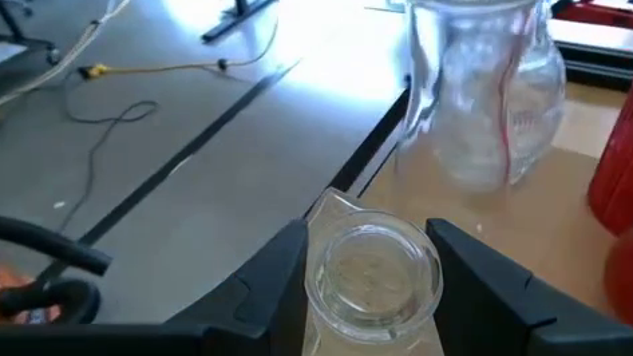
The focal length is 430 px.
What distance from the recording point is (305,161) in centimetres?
177.5

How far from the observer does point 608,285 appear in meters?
0.19

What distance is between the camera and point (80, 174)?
1.89 m

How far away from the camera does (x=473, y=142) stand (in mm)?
217

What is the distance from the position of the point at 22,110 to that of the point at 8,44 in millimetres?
644

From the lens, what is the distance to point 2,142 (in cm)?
213.8

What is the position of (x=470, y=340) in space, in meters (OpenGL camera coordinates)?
(0.028, -0.030, -0.079)

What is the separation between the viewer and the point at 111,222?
1.65 meters

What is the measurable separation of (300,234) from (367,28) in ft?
8.54

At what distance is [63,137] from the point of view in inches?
83.13

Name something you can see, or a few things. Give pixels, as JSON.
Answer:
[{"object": "clear vase", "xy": [371, 277]}]

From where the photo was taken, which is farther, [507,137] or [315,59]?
[315,59]

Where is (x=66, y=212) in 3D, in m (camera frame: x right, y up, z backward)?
(-0.989, -0.134, -1.728)

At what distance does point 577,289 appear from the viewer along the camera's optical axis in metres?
0.20

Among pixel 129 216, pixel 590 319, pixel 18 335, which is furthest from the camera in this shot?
pixel 129 216

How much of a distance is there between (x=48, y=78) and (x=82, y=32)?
1.838 feet

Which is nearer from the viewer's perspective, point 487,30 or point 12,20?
point 487,30

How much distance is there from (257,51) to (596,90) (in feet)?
7.09
